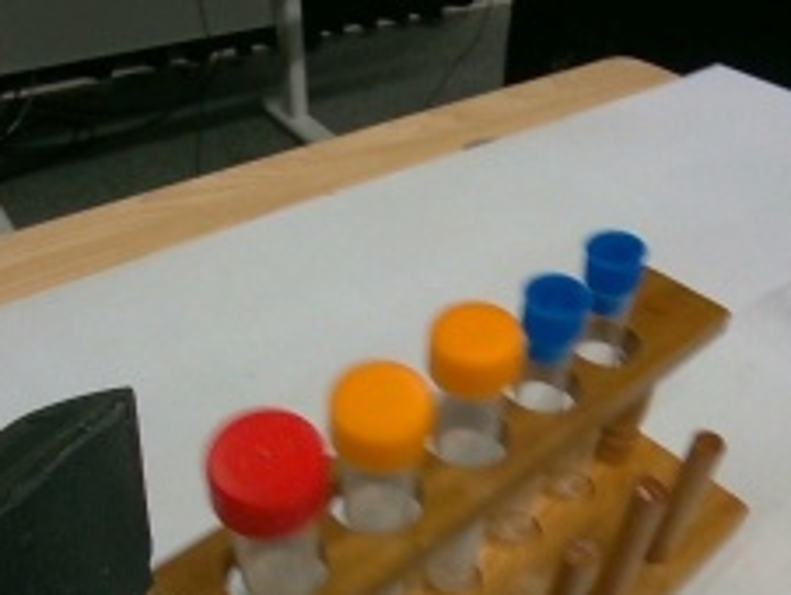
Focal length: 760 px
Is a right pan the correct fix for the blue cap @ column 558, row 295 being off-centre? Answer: Yes
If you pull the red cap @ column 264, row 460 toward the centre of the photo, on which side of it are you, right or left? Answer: Right
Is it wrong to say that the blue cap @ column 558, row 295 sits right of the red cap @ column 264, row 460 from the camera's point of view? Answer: No
